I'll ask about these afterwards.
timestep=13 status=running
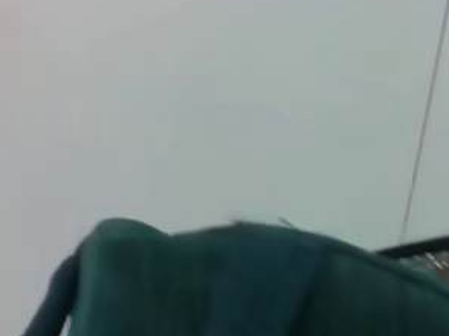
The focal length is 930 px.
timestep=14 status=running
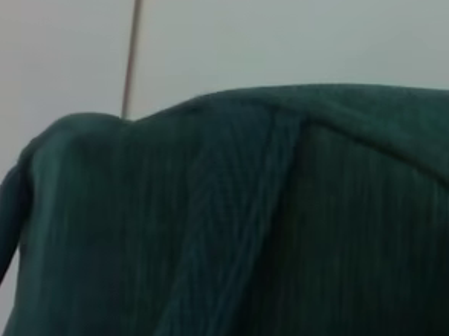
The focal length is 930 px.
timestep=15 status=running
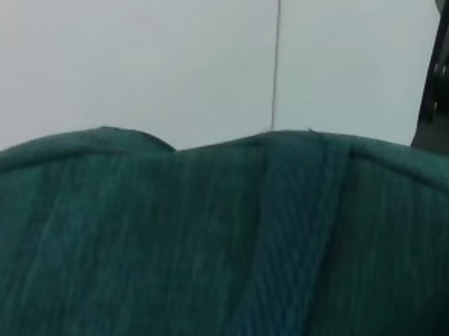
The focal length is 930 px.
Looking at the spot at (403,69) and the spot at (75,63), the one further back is the spot at (403,69).
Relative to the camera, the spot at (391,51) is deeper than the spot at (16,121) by 25.8 centimetres.
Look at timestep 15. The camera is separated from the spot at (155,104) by 62.7 centimetres.
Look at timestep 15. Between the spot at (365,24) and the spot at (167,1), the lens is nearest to the spot at (167,1).
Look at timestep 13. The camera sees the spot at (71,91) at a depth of 49.7 centimetres.
